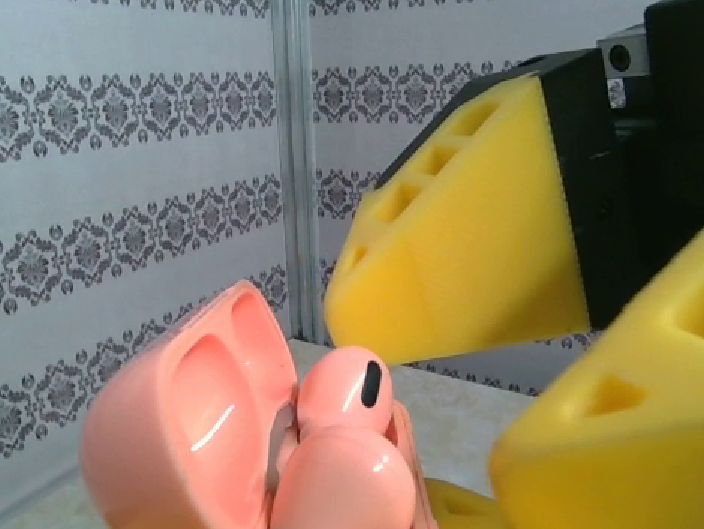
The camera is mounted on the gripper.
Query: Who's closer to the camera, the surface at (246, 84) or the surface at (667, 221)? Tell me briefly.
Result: The closer one is the surface at (667, 221).
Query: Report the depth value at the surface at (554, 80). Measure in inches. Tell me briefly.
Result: Its depth is about 4.6 inches.
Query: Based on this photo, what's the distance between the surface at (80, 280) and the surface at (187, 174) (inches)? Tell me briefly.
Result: ~7.2 inches
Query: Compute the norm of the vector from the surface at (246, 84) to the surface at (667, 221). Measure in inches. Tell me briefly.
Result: I get 27.5 inches.
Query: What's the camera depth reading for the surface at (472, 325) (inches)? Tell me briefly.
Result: 4.8 inches.
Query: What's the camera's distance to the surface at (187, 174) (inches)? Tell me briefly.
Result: It's roughly 27.3 inches from the lens.
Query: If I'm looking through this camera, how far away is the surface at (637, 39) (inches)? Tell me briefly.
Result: 5.1 inches or so.
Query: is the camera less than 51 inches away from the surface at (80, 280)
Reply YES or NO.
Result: YES.
